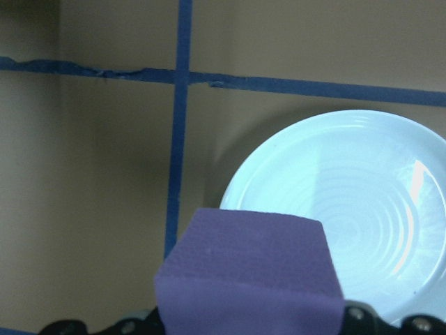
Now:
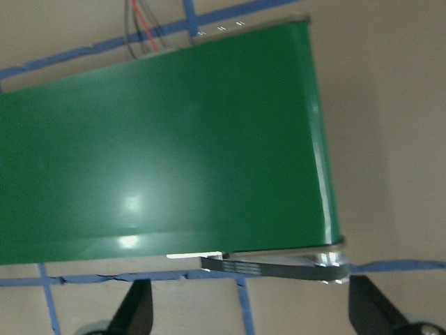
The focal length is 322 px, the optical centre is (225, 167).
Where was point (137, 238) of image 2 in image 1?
out of view
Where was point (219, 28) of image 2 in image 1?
out of view
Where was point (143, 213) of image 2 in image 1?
out of view
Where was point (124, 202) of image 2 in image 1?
out of view
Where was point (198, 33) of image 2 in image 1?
out of view
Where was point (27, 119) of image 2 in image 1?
out of view
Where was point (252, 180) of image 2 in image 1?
out of view
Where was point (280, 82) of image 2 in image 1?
out of view
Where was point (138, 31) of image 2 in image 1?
out of view
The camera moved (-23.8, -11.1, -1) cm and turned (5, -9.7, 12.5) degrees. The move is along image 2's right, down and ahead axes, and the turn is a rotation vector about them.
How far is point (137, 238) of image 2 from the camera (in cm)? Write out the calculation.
Same point in image 1: out of view, so can't triangulate
Depth by eye ≈ 25.7 cm
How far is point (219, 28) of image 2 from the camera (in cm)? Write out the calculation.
Same point in image 1: out of view, so can't triangulate
Depth by eye ≈ 28.8 cm
